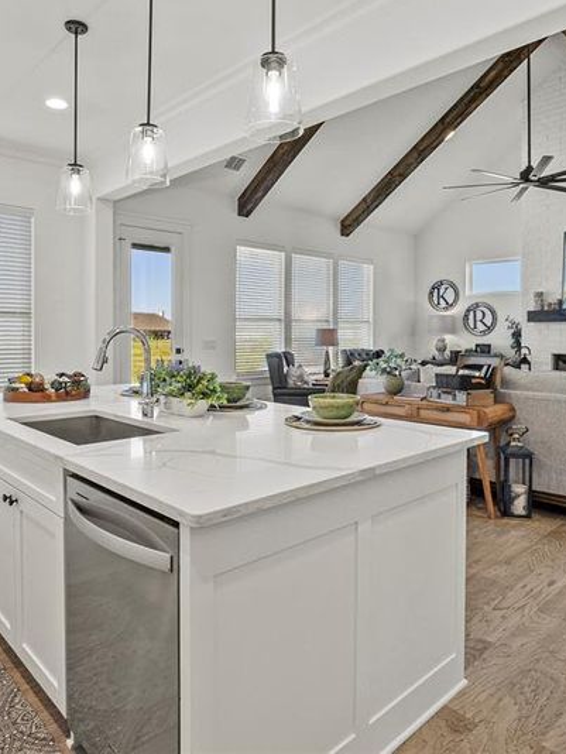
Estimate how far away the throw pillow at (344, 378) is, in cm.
466.0
